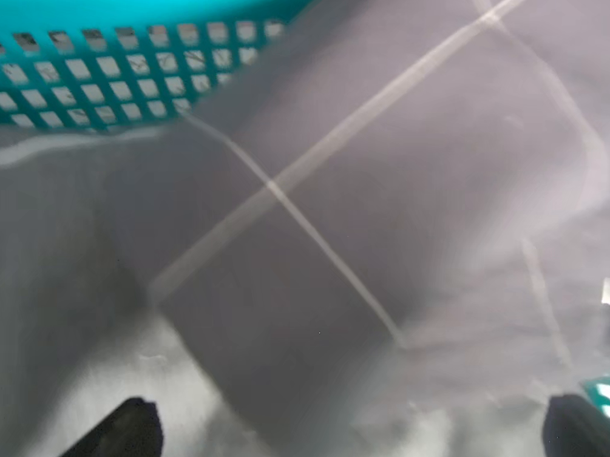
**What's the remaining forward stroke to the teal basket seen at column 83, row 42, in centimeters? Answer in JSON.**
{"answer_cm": 8.7}

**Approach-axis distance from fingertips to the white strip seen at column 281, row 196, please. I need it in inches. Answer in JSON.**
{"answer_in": 1.0}

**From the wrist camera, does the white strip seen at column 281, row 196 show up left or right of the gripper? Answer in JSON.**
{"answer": "left"}

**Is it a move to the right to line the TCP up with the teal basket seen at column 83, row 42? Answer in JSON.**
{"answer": false}

